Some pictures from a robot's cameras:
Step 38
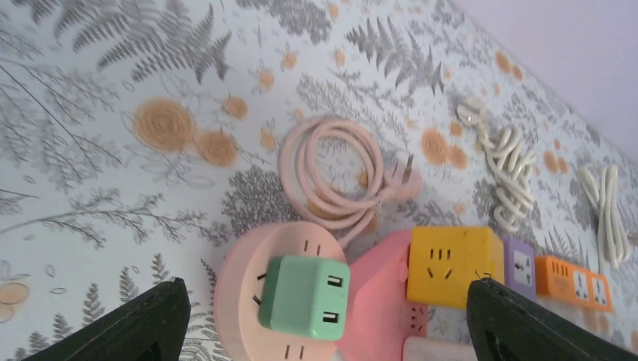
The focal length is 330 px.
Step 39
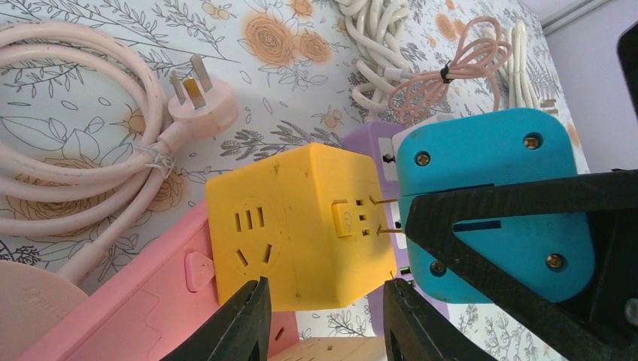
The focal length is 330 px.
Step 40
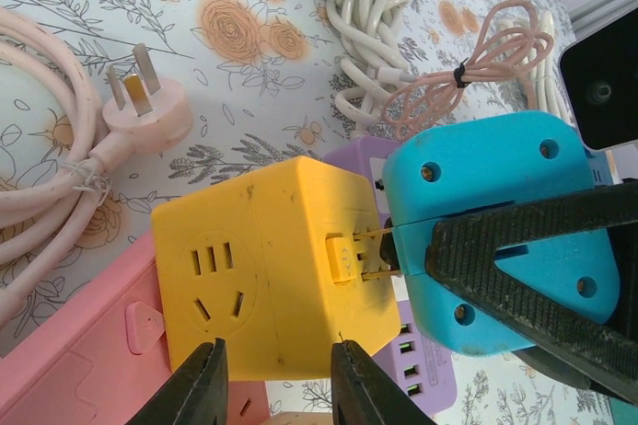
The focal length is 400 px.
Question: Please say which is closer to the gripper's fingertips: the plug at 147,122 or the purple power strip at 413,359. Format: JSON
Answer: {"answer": "plug"}

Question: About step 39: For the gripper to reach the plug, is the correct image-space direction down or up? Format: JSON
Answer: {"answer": "up"}

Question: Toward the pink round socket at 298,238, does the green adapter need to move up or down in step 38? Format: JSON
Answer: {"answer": "up"}

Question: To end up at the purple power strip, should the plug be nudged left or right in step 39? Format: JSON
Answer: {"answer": "right"}

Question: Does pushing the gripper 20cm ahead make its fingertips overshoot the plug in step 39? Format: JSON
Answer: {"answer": true}

